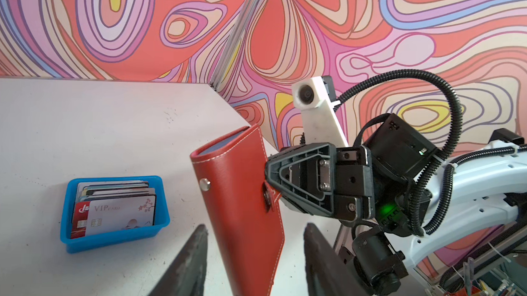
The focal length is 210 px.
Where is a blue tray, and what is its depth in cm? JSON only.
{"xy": [115, 240], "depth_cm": 30.3}
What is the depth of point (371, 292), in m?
0.389
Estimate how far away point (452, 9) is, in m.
0.547
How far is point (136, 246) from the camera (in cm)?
32.5
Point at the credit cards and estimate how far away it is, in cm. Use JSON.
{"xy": [118, 215], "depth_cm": 31.2}
